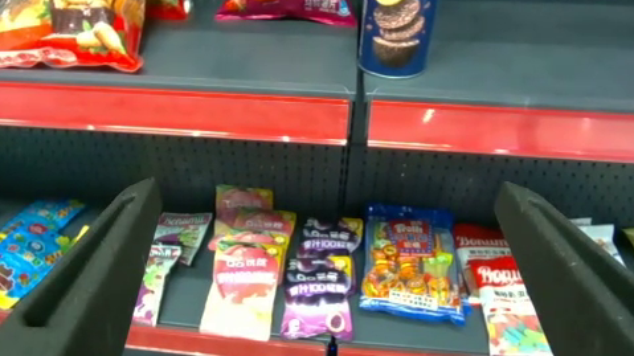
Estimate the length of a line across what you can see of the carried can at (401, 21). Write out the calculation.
Physical size ≈ 6.2 cm
Endpoints: (363, 17), (433, 25)
Size in the image = √((433 - 363)² + (25 - 17)²) = 70 px
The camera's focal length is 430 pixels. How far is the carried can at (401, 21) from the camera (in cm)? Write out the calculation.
Depth = focal length · physical size / size in the image = 430 · 6.2 / 70 = 38.1 cm
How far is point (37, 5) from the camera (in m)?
0.411
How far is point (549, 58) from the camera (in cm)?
42.6
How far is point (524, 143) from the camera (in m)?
0.364
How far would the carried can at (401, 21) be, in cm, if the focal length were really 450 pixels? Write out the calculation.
Depth = focal length · physical size / size in the image = 450 · 6.2 / 70 = 39.9 cm
